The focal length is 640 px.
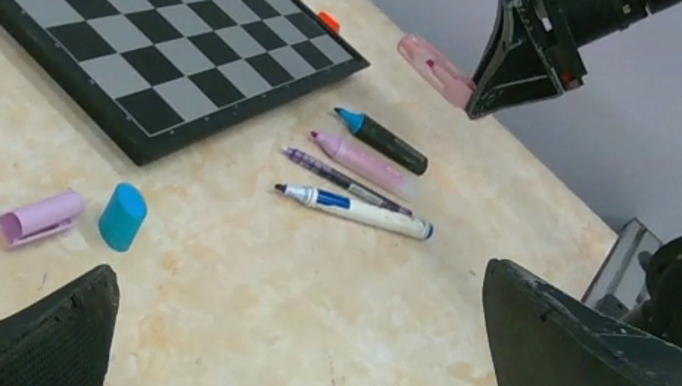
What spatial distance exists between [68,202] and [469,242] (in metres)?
0.345

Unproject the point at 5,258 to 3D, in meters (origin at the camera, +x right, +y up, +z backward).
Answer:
(-0.170, -0.033, -0.311)

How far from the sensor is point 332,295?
0.423 meters

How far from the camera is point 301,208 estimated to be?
466mm

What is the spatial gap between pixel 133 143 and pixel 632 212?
2.082ft

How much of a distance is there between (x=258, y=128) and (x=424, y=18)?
441 mm

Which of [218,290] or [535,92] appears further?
[535,92]

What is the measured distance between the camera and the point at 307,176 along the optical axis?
0.495 meters

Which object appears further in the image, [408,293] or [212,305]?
[408,293]

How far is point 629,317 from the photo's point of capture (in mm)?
534

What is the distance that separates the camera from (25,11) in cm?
41.2

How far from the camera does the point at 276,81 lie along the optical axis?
1.717 feet

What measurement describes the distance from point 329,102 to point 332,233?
168 mm

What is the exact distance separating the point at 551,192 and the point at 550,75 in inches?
9.20

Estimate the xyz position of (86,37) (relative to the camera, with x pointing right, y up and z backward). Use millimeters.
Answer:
(-176, 107, -429)

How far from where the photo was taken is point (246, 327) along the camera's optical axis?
0.366 metres

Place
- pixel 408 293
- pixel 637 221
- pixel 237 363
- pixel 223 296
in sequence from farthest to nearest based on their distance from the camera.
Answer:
1. pixel 637 221
2. pixel 408 293
3. pixel 223 296
4. pixel 237 363

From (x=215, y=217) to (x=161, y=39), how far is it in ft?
0.514

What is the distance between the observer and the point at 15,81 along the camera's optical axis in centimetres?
39.4

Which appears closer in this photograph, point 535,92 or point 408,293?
point 408,293

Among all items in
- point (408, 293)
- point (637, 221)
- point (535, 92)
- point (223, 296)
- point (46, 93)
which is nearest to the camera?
point (223, 296)

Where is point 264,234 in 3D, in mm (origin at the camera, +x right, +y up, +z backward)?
(-52, -28, -426)

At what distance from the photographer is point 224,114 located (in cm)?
45.5
